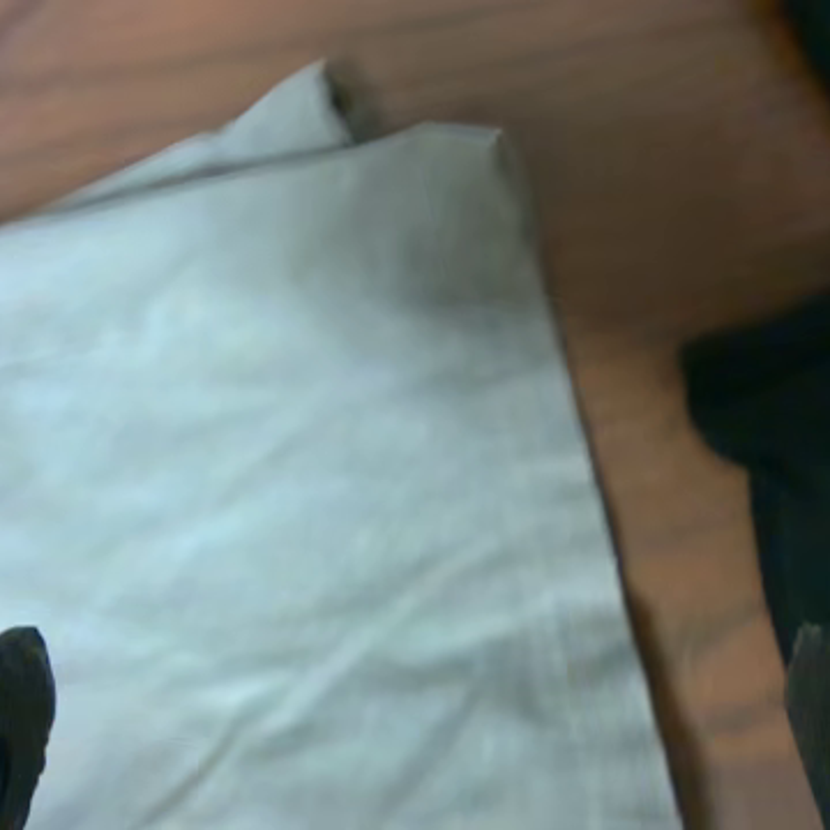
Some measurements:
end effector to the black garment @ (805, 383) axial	9.6 cm
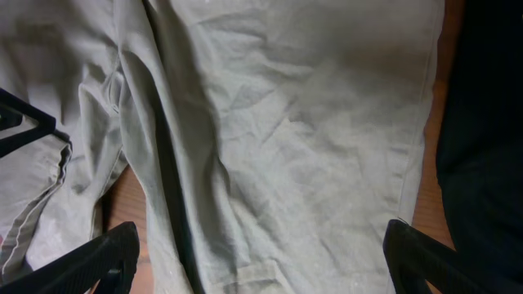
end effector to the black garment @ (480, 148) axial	10.5 cm
